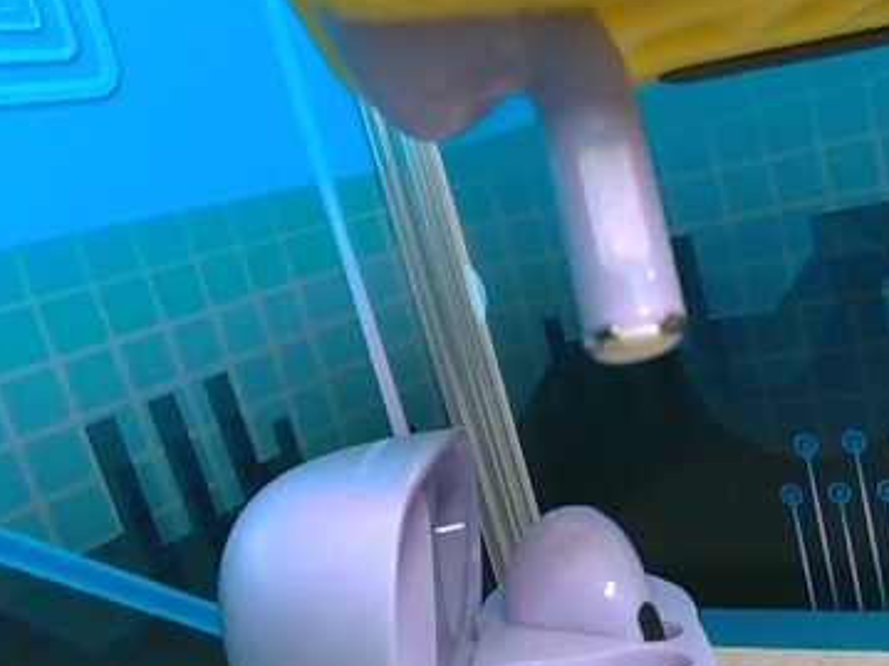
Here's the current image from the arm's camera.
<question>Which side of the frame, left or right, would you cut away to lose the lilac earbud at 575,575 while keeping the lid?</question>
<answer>right</answer>
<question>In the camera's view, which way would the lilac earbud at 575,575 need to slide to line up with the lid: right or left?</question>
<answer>left</answer>
